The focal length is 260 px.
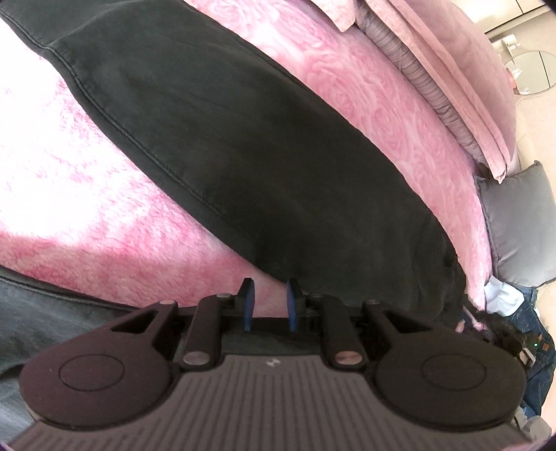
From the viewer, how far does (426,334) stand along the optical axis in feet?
0.211

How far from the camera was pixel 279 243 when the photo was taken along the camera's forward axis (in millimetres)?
202

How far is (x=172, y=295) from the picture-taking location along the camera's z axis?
15.9 centimetres

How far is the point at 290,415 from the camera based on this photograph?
1.66 inches

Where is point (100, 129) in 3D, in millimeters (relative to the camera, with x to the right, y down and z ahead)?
(-126, -68, 150)

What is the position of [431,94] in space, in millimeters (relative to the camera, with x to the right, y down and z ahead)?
(391, -318, 500)

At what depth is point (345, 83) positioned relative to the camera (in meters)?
0.330

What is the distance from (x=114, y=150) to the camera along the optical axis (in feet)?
0.513

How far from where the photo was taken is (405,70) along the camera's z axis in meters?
0.465

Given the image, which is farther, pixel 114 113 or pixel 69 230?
pixel 114 113

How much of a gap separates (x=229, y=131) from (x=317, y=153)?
3.48 inches

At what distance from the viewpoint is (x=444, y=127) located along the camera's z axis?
54.3cm

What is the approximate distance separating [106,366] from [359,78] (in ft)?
1.458

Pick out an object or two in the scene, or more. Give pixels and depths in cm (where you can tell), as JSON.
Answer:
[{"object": "bed", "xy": [87, 194], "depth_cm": 14.1}, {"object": "cushion", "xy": [518, 222]}, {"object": "garment", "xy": [243, 146], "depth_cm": 20.1}]

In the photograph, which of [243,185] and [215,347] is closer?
[215,347]

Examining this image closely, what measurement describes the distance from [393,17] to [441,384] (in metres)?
0.571

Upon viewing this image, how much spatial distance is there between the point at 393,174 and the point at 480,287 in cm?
47.4

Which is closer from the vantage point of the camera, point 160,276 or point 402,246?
point 160,276
